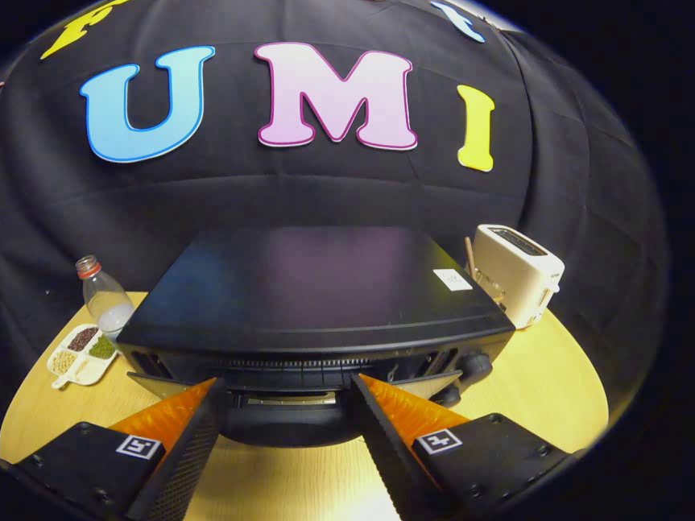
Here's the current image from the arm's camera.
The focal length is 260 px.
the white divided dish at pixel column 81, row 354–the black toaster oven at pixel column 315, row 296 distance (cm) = 40.3
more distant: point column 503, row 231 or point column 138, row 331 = point column 503, row 231
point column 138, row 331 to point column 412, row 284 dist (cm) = 25.0
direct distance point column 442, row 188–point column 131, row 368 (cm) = 80.0
